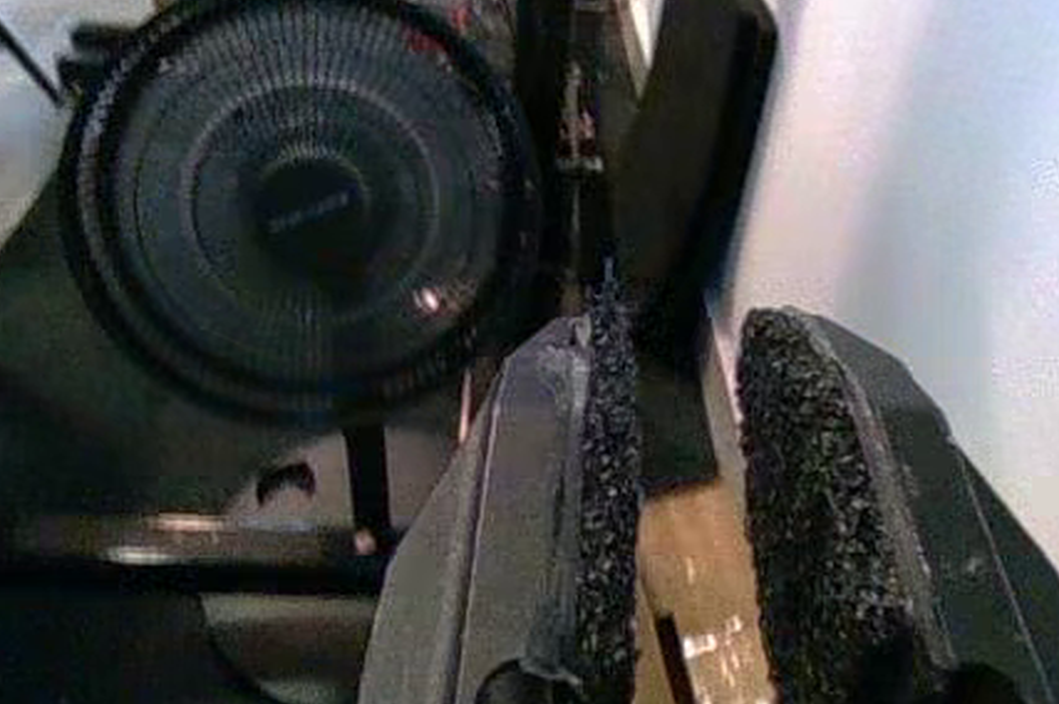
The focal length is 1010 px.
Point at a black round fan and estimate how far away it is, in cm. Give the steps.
Pixel: (301, 214)
Edge pixels: (127, 53), (478, 345)
Apparent size = √((478 - 127)² + (345 - 53)²) = 457 px
Real size ≈ 32.2 cm
Depth = focal length × real size / apparent size = 1010 × 32.2 / 457 = 71.2 cm
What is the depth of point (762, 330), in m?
0.114
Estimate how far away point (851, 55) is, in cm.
81.8
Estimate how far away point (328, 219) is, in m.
0.722
